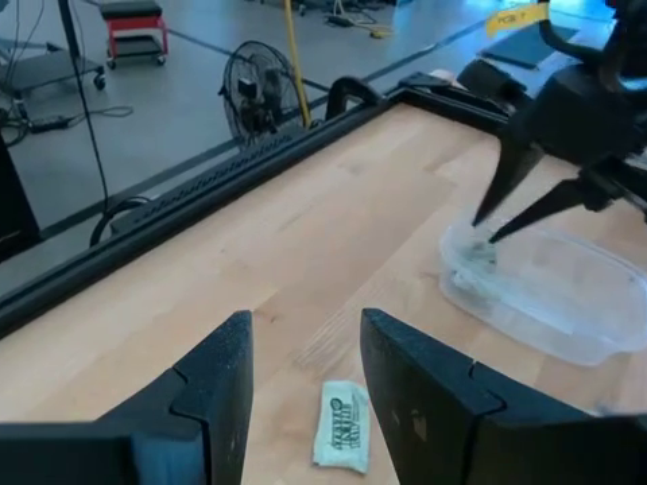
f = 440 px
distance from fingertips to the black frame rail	12.1 in.
